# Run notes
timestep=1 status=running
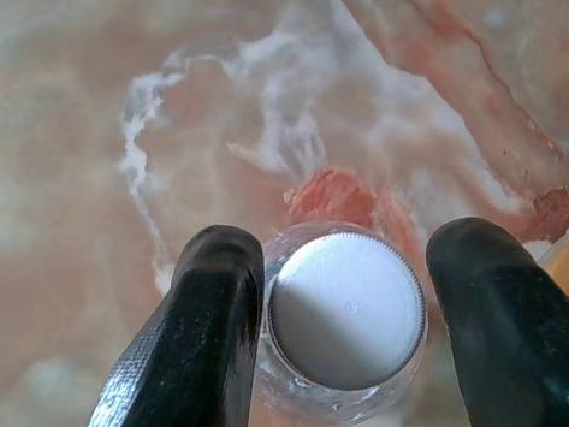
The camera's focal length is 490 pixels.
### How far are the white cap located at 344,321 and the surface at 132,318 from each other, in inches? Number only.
6

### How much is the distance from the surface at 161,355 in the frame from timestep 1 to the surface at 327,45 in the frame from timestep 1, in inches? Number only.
9

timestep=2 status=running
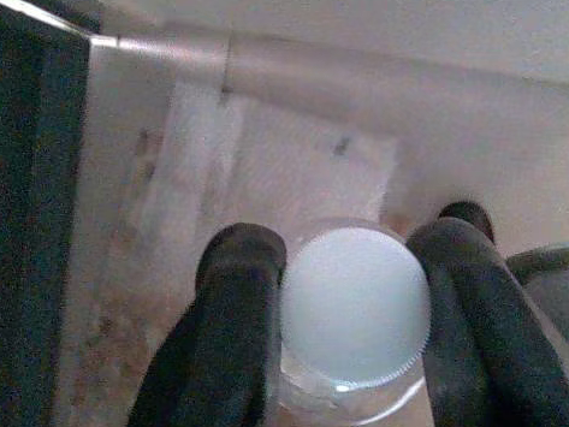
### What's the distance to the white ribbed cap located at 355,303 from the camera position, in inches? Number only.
3

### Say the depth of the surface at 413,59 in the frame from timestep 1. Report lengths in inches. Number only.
10

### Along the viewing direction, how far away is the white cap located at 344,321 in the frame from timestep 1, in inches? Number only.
4

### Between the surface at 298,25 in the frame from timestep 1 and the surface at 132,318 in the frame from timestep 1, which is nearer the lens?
surface at 132,318 in the frame from timestep 1

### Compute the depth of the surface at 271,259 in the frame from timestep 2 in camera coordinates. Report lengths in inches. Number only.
4

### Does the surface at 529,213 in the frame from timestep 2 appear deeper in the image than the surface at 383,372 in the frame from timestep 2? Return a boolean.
true

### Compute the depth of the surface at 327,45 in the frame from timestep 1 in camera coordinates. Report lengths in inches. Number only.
10

